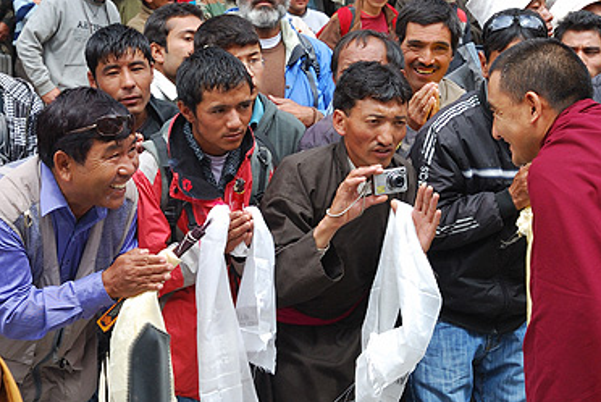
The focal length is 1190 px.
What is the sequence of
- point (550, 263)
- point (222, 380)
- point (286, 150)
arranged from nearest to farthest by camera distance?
point (550, 263), point (222, 380), point (286, 150)

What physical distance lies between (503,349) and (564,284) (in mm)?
1458

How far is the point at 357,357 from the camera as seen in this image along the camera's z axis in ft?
12.6

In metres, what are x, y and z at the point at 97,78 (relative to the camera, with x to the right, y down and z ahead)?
(-0.77, -0.47, 4.59)

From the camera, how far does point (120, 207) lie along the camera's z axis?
356cm

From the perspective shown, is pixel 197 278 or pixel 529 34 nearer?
pixel 197 278

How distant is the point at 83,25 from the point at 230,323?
332cm

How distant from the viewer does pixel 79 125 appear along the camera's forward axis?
3336mm

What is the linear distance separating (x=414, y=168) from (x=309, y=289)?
0.72 metres

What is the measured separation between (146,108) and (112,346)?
1820 mm

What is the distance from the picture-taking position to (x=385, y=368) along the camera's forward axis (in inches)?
143

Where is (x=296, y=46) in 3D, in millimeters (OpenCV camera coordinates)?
(-19, -752, 5759)

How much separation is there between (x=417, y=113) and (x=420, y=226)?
1.04 m

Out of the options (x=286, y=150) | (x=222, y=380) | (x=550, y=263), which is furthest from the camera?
(x=286, y=150)

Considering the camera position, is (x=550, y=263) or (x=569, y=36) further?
(x=569, y=36)

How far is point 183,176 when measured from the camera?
3744 mm

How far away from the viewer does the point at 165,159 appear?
3.76 metres

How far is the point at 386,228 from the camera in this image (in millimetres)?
3851

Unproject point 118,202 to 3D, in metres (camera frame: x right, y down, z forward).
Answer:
(-0.52, 0.00, 3.46)

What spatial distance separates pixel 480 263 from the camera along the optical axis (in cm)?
407

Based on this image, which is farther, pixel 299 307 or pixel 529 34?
pixel 529 34

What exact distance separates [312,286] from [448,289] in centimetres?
65

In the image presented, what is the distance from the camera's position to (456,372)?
4.07m
